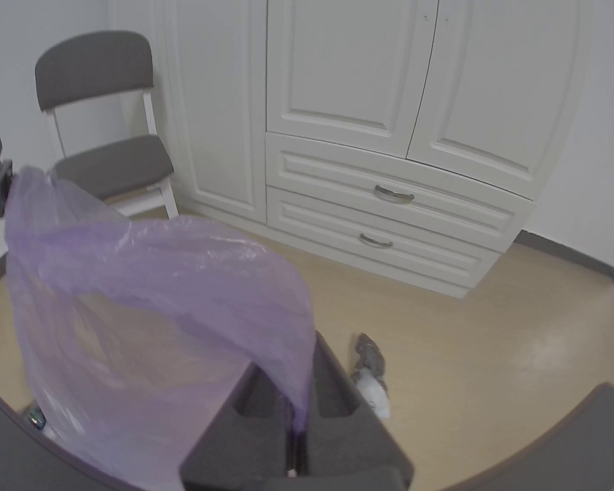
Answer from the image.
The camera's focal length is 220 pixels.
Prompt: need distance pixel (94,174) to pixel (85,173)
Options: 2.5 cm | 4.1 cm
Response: 4.1 cm

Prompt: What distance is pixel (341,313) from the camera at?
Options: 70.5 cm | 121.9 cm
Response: 70.5 cm

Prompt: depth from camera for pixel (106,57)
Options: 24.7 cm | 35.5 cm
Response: 35.5 cm

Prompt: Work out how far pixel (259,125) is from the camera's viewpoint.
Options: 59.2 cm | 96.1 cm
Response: 59.2 cm

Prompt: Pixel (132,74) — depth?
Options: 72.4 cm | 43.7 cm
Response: 43.7 cm

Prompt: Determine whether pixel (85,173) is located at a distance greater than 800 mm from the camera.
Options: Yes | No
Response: No

